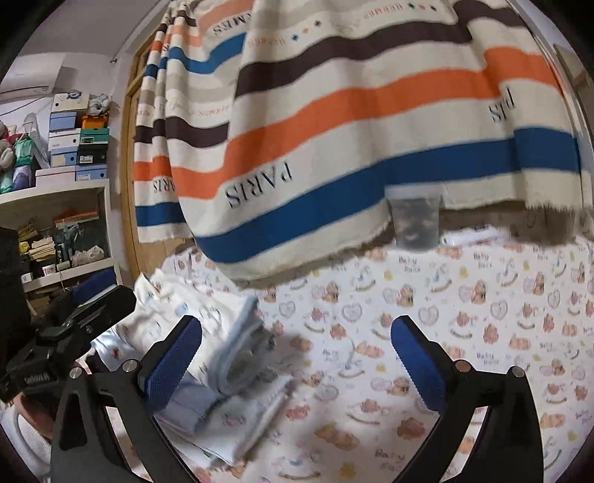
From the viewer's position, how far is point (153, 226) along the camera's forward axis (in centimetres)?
57.8

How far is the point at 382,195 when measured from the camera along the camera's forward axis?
0.356 metres

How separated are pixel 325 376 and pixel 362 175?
1.001 ft

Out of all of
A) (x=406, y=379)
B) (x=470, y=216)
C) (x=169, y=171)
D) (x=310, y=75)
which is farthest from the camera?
(x=169, y=171)

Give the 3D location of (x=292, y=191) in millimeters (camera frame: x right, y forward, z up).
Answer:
(-7, 371, 98)

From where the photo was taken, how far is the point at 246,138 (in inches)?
13.16

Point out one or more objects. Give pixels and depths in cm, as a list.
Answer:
- bench [464, 316]: 28.1 cm

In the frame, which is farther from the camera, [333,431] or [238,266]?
[238,266]

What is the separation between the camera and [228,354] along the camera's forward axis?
192mm

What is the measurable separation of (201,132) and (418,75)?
1.557 feet

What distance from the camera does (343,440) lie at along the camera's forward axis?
0.553ft

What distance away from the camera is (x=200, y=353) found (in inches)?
7.26

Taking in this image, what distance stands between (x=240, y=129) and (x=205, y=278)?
38.0 centimetres

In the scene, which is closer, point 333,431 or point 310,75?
point 333,431

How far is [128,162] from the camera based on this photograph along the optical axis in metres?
1.051

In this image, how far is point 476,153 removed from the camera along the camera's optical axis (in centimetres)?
27.0

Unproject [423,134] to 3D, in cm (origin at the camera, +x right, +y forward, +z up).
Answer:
(22.2, 31.7, 20.3)

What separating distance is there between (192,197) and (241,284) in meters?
0.214
